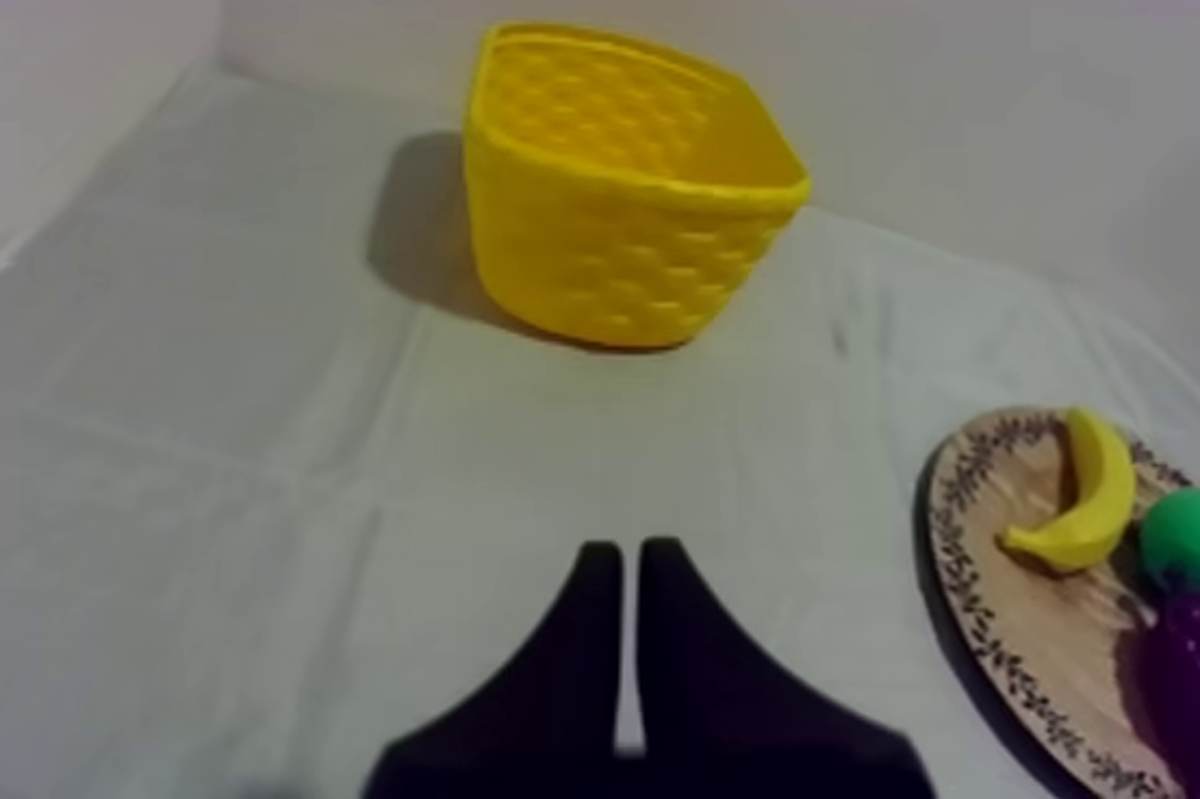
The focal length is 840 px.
- Looking at the yellow basket, how wide is it?
Options: 76 mm | 50 mm | 170 mm | 113 mm
- 170 mm
- What's the camera's distance to the yellow basket?
Options: 1420 mm | 922 mm | 389 mm | 599 mm
- 389 mm
